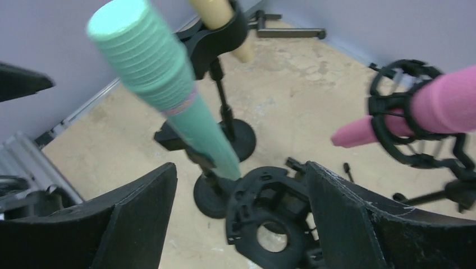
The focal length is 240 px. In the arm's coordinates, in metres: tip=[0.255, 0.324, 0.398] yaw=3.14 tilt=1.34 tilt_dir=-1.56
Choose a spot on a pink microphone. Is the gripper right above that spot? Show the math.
Pink microphone: pixel (443, 101)
Where the gripper would land: (247, 217)
Offset right in the picture ≈ 0.142 m
Offset up in the picture ≈ 0.054 m
Picture right, in the arm's axes = (cos(yaw), sin(yaw)) = (cos(3.14), sin(3.14)) = (-1.000, 0.002)
Picture up, in the arm's axes = (-sin(yaw), cos(yaw)) = (-0.002, -1.000)
Move = offset right × picture right + offset up × picture up = 0.142 × (-1.000, 0.002) + 0.054 × (-0.002, -1.000) = (-0.142, -0.054) m
Target = tip + move = (0.255, 0.324) + (-0.142, -0.054) = (0.113, 0.270) m
Distance to move = √((-0.142)² + (-0.054)²) = 0.152 m
Lined up (within 0.02 m)? 0.152 ≥ 0.02, so no
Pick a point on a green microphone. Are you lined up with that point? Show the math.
Green microphone: pixel (142, 50)
Where the gripper would land: (247, 217)
Offset right in the picture ≈ -0.049 m
Offset up in the picture ≈ 0.056 m
Picture right, in the arm's axes = (cos(yaw), sin(yaw)) = (cos(3.14), sin(3.14)) = (-1.000, 0.002)
Picture up, in the arm's axes = (-sin(yaw), cos(yaw)) = (-0.002, -1.000)
Move = offset right × picture right + offset up × picture up = -0.049 × (-1.000, 0.002) + 0.056 × (-0.002, -1.000) = (0.049, -0.056) m
Target = tip + move = (0.255, 0.324) + (0.049, -0.056) = (0.304, 0.268) m
Distance to move = √(0.049² + (-0.056)²) = 0.074 m
Lined up (within 0.02 m)? 0.074 ≥ 0.02, so no
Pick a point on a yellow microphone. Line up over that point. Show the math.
Yellow microphone: pixel (215, 11)
Where the gripper would land: (247, 217)
Offset right in the picture ≈ -0.025 m
Offset up in the picture ≈ 0.187 m
Picture right, in the arm's axes = (cos(yaw), sin(yaw)) = (cos(3.14), sin(3.14)) = (-1.000, 0.002)
Picture up, in the arm's axes = (-sin(yaw), cos(yaw)) = (-0.002, -1.000)
Move = offset right × picture right + offset up × picture up = -0.025 × (-1.000, 0.002) + 0.187 × (-0.002, -1.000) = (0.025, -0.187) m
Target = tip + move = (0.255, 0.324) + (0.025, -0.187) = (0.280, 0.137) m
Distance to move = √(0.025² + (-0.187)²) = 0.189 m
Lined up to begin with (within 0.02 m)? 0.189 ≥ 0.02, so no
